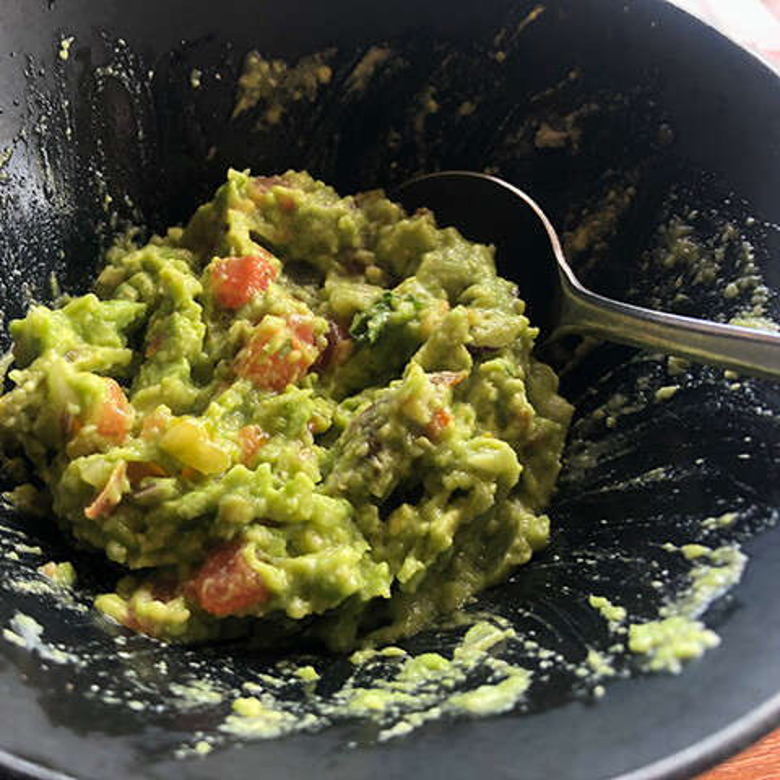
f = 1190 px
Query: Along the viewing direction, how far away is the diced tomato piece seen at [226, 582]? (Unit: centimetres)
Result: 20.9 centimetres
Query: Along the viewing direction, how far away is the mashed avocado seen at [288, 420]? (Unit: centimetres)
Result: 22.8 centimetres
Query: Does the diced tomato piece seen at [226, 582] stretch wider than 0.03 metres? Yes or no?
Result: no
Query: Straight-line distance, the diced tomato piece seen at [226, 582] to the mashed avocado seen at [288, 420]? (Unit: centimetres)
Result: 3.6 centimetres
